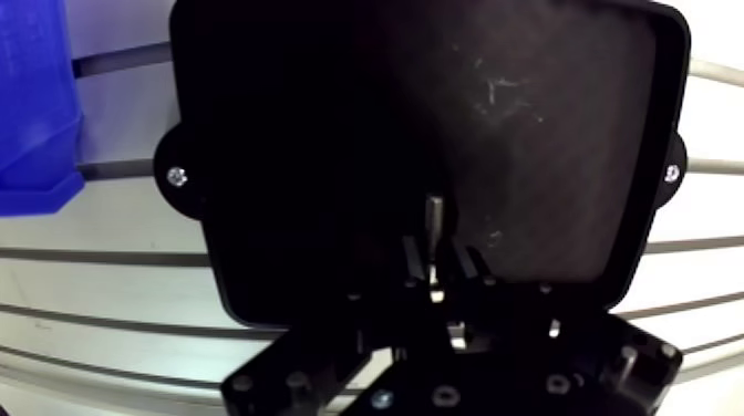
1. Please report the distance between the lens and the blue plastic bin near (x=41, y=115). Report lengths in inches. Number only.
5.1
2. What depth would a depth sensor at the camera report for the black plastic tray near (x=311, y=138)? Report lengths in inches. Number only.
6.2
